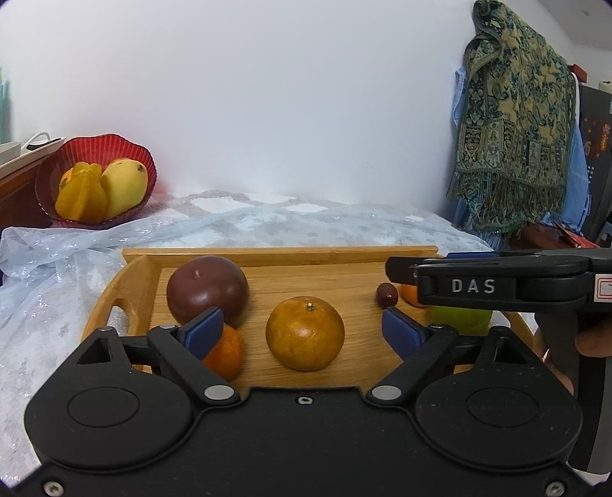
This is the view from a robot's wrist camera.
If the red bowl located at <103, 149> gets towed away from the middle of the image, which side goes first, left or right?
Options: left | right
left
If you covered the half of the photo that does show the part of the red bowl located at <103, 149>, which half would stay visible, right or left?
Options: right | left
right
